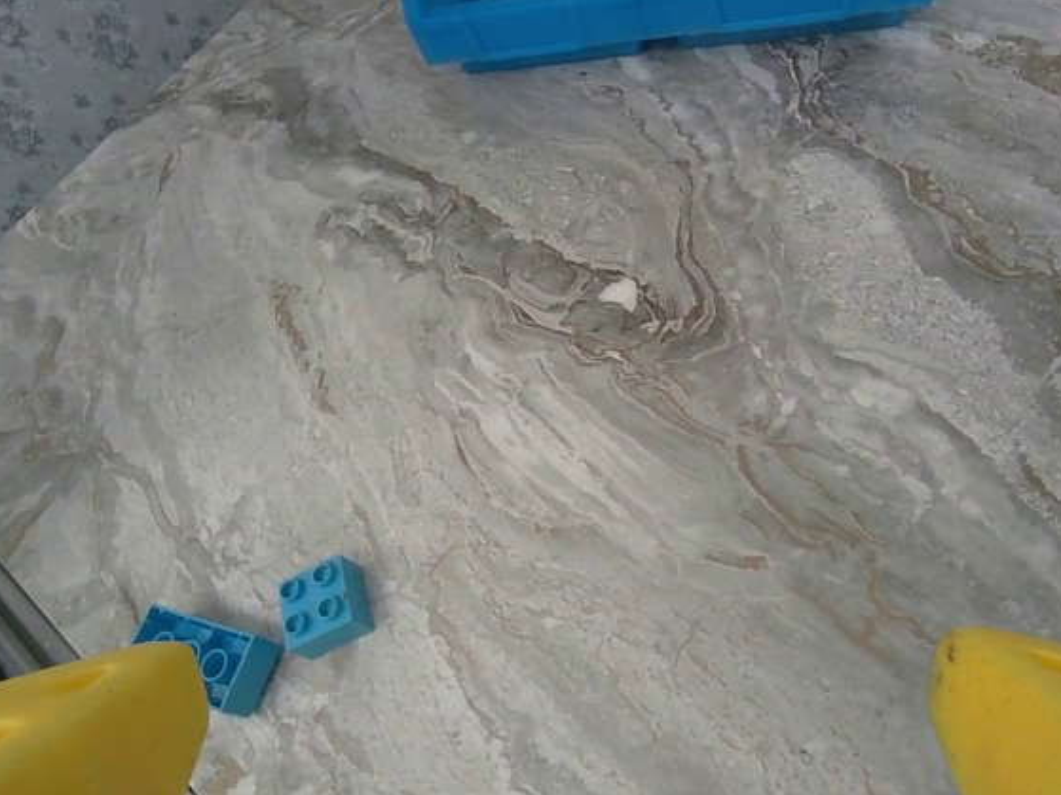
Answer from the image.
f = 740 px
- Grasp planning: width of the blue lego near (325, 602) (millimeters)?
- About 37 mm.
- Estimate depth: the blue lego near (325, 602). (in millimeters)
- About 312 mm.
